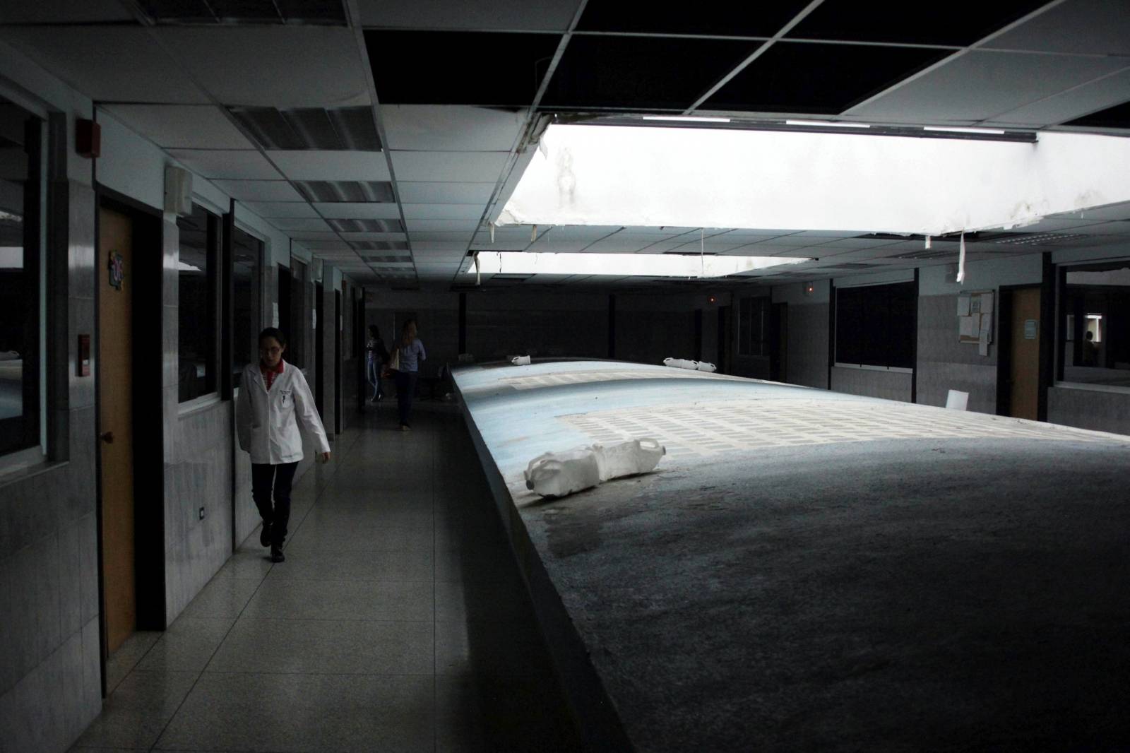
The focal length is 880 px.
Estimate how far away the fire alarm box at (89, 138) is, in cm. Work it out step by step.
Opposite edges: (87, 118), (87, 158)
Actual size ≈ 14.4 cm
Size in pixels = 158 − 118 = 40 px
Distance = focal length × actual size ÷ size in pixels = 880 × 14.4 ÷ 40 = 316.8 cm
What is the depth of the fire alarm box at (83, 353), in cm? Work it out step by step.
Opposite edges: (84, 333), (83, 377)
Actual size ≈ 15.7 cm
Size in pixels = √((84 − 83)² + (377 − 333)²) = 44 px
Distance = focal length × actual size ÷ size in pixels = 880 × 15.7 ÷ 44 = 314.0 cm
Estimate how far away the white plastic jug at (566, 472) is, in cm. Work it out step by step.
Opposite edges: (524, 479), (598, 468)
Actual size ≈ 24.8 cm
Size in pixels = √((598 − 524)² + (479 − 468)²) = 75 px
Distance = focal length × actual size ÷ size in pixels = 880 × 24.8 ÷ 75 = 291.0 cm
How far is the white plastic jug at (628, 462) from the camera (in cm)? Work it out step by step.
Opposite edges: (596, 464), (665, 450)
Actual size ≈ 25.1 cm
Size in pixels = √((665 − 596)² + (464 − 450)²) = 70 px
Distance = focal length × actual size ÷ size in pixels = 880 × 25.1 ÷ 70 = 315.5 cm
